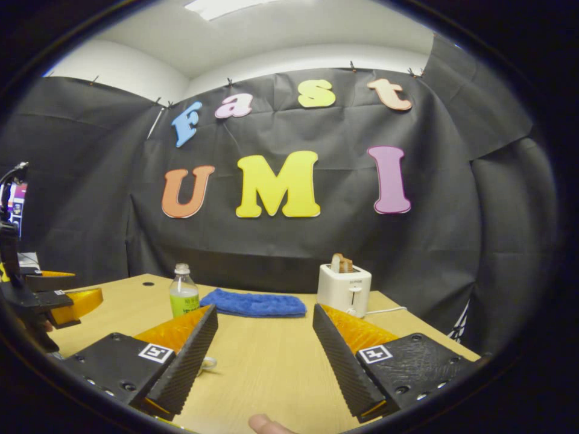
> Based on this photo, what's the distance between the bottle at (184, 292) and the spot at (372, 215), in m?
0.652 meters
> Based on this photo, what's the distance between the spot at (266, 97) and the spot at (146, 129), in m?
0.886 meters
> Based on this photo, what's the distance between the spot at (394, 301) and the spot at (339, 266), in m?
0.352 meters
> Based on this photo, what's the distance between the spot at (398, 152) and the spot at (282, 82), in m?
0.793 meters
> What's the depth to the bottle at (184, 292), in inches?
11.8 inches
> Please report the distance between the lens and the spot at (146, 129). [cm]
96.2 centimeters
